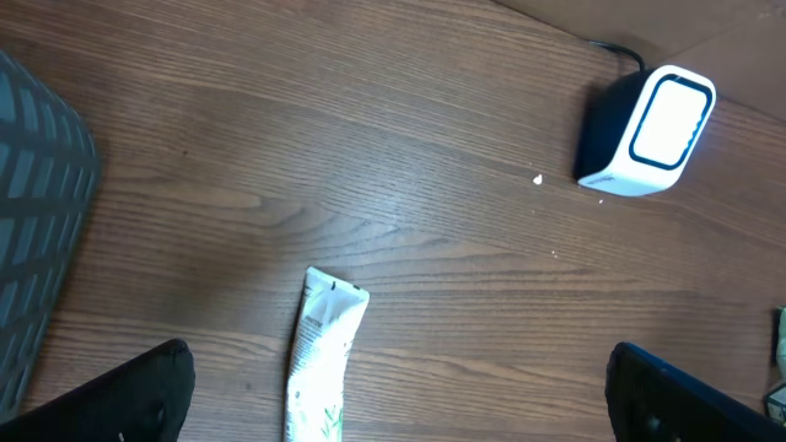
### find the forward offset of the white tube at (334, 300) from the fingertips along the gripper's pointing direction
[metres]
About 0.202 m

### What's the distance between the gripper's fingertips and the white barcode scanner in metres?
About 0.400 m

### Does the white tube at (334, 300) appear on the left or right relative to the tool tip?
Left

